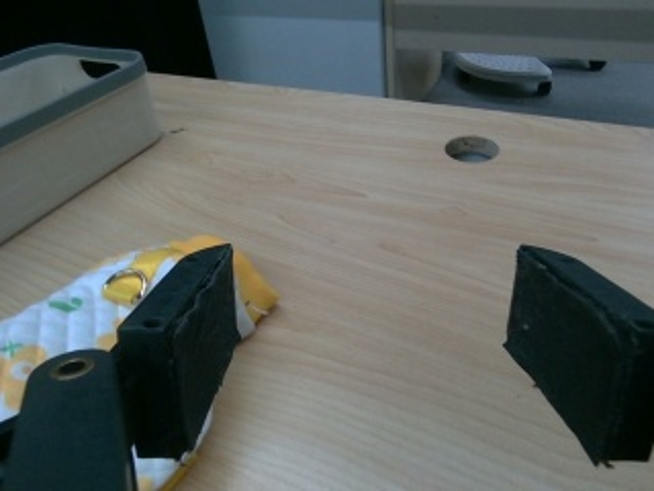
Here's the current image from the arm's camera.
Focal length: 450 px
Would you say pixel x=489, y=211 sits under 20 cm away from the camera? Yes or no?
No

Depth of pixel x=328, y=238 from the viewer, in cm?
About 34.3 cm

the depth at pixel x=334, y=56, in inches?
About 57.7 in

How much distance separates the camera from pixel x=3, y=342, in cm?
About 19.5 cm

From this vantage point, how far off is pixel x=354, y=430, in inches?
About 8.9 in

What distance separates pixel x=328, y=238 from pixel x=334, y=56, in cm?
About 128.4 cm

